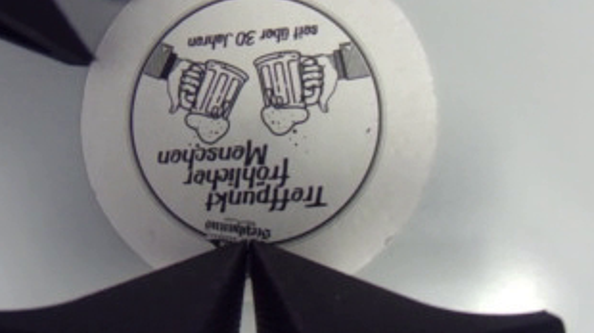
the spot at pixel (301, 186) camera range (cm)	13.5
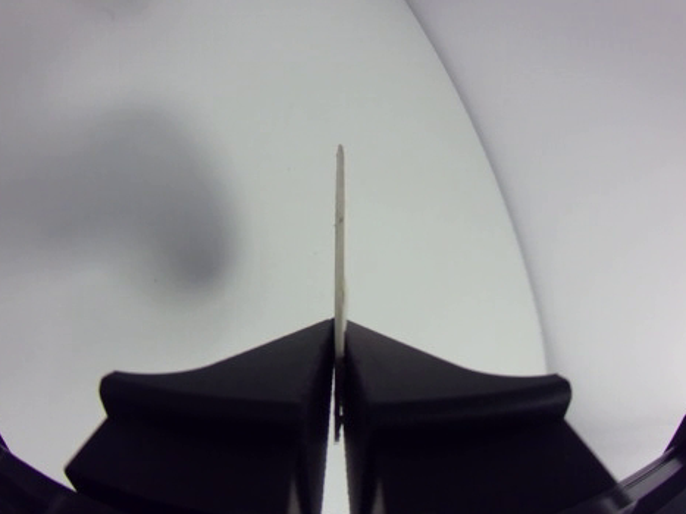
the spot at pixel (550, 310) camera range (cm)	59.6
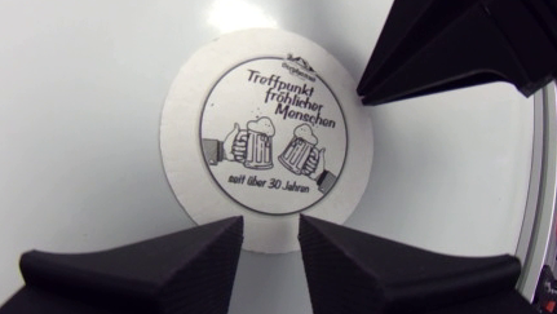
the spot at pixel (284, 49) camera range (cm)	13.4
